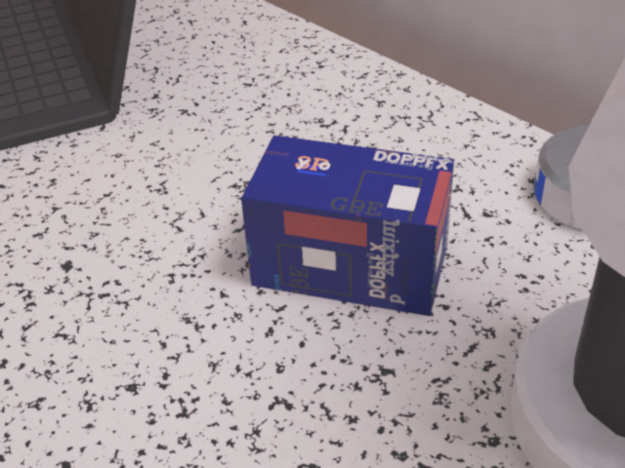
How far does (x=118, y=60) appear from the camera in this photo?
68.9 centimetres

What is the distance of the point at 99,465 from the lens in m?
0.484

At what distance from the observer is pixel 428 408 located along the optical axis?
19.82 inches

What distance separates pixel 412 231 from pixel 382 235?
19 millimetres

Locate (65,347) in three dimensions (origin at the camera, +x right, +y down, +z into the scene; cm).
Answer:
(-15.0, 6.9, 54.7)

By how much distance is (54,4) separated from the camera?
85.0 centimetres

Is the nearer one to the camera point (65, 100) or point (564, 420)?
point (564, 420)

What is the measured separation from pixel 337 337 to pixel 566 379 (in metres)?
0.140

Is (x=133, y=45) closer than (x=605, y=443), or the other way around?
(x=605, y=443)

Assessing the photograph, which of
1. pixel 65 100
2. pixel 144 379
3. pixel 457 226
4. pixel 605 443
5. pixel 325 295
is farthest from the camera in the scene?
pixel 65 100

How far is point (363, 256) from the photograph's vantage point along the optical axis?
0.534 metres

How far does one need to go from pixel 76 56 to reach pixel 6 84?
0.066 meters

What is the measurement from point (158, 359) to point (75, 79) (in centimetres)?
31.1

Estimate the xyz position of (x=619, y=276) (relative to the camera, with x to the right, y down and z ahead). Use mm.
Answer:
(135, 19, 395)

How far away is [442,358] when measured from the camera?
0.529m

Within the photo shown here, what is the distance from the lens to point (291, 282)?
566mm

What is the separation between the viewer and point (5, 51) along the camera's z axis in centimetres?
78.7

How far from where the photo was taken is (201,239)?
0.615 metres

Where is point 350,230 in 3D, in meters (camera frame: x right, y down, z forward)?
(0.022, -0.002, 0.523)

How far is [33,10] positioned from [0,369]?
42.9 cm

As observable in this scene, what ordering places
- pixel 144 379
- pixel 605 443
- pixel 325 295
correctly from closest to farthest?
1. pixel 605 443
2. pixel 144 379
3. pixel 325 295

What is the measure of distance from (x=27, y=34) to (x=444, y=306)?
47.5 cm
